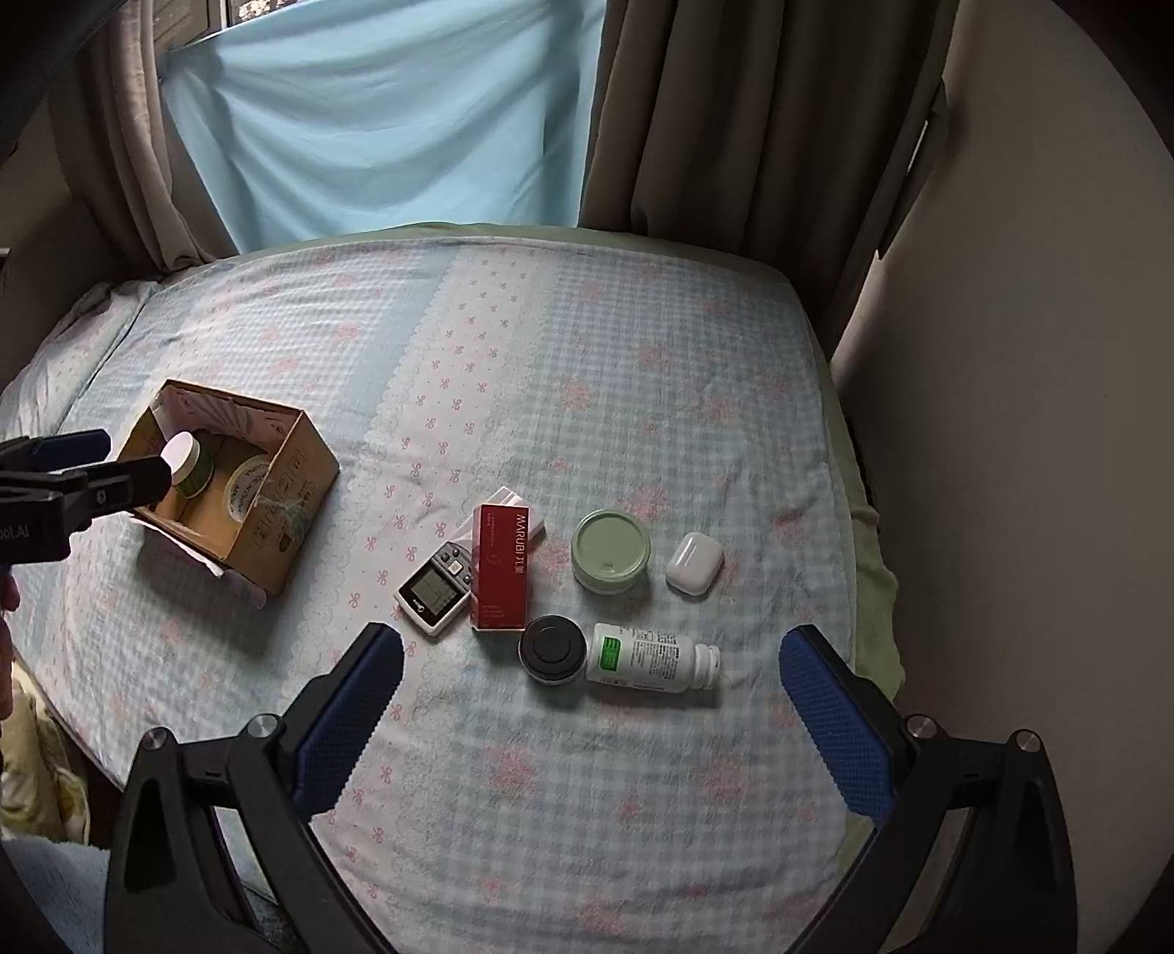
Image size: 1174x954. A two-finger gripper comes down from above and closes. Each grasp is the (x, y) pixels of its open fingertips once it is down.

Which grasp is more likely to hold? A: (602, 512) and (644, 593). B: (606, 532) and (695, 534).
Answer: A

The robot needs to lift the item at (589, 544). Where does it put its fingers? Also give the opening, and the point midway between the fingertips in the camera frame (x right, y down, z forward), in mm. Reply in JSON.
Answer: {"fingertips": [[561, 546], [656, 567]], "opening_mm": 89, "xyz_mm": [19, 50, 410]}

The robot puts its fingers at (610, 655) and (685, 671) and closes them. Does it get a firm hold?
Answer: No

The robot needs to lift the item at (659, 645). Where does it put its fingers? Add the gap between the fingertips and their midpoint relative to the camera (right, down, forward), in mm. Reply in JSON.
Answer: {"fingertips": [[646, 702], [656, 626]], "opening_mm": 68, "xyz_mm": [53, 136, 362]}

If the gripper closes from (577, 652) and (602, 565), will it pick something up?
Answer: No

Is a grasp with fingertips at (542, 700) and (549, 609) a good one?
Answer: Yes

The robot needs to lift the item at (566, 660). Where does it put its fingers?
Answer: [[553, 704], [555, 606]]

